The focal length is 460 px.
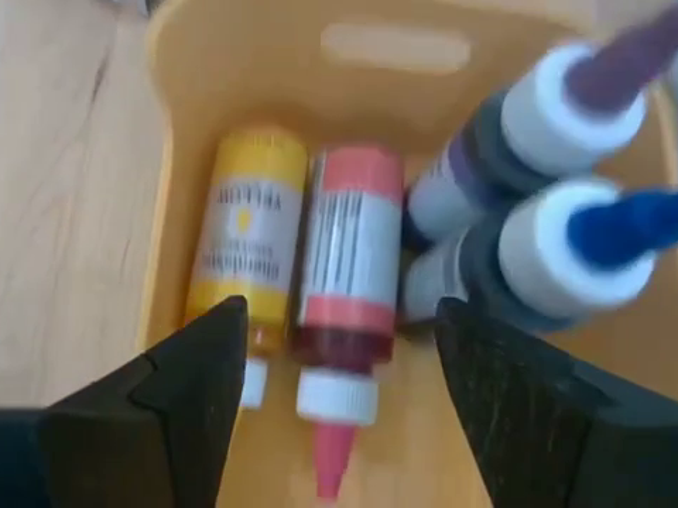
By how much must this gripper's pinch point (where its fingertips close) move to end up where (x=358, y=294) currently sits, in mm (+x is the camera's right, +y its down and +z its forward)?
(5, -5, 39)

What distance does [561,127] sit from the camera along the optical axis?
10.6 cm

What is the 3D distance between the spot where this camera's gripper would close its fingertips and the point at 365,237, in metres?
0.051

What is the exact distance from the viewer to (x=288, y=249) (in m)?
0.157

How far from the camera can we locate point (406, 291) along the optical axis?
167mm

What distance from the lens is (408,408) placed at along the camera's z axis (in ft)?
0.586

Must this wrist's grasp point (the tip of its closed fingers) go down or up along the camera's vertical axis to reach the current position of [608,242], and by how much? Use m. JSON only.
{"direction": "up", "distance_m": 0.021}

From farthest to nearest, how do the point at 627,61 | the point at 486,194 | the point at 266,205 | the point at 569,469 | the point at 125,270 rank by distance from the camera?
the point at 125,270
the point at 266,205
the point at 486,194
the point at 627,61
the point at 569,469

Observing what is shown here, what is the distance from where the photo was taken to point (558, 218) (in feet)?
0.336

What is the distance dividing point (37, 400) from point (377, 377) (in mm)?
126

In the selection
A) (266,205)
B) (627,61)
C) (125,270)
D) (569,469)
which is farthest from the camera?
(125,270)

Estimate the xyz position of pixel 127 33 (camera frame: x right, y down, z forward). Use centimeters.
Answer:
(-9.7, -10.2, 20.0)

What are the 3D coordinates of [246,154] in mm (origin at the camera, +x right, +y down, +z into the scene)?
(-32, -34, 154)

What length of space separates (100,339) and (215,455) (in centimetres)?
10.7

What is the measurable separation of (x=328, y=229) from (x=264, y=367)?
0.179 feet

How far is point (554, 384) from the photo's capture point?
68 millimetres

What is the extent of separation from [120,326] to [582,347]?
160 mm

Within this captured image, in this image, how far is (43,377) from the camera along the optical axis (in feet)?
0.514

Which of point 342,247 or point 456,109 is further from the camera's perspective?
point 456,109

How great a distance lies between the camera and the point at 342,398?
5.65 inches

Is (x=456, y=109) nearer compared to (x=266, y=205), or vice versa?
(x=266, y=205)

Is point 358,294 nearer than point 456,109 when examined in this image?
Yes

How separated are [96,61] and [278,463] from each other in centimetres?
18.7

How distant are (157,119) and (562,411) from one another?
0.610 ft

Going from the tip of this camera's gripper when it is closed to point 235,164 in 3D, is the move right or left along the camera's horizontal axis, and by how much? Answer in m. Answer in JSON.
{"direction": "left", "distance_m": 0.036}

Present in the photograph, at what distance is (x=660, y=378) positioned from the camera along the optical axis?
12.5 cm

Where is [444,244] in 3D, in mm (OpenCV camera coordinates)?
(32, -3, 145)
